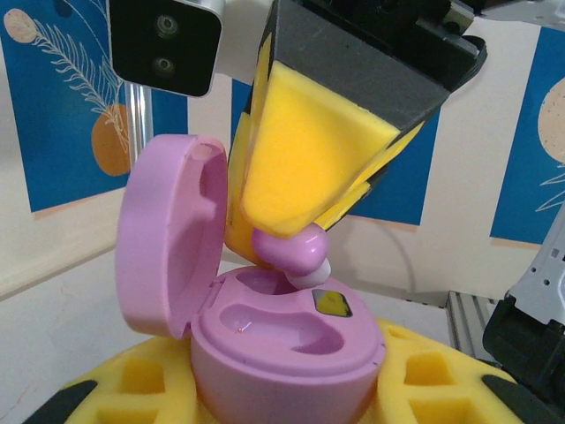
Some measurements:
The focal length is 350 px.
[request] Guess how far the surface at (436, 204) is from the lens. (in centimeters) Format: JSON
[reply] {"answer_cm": 66.1}
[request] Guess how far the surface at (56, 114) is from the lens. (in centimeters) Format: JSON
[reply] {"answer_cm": 64.2}
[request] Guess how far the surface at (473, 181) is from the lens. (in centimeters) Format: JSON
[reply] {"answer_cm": 62.9}
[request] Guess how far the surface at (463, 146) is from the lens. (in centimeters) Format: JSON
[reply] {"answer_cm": 62.0}
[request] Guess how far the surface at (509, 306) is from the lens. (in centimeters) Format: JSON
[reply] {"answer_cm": 35.6}
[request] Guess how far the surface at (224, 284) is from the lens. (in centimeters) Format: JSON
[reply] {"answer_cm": 8.5}
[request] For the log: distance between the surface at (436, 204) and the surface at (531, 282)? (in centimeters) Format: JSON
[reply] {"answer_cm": 33.4}
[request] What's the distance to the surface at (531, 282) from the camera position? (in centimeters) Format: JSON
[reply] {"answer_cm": 34.0}
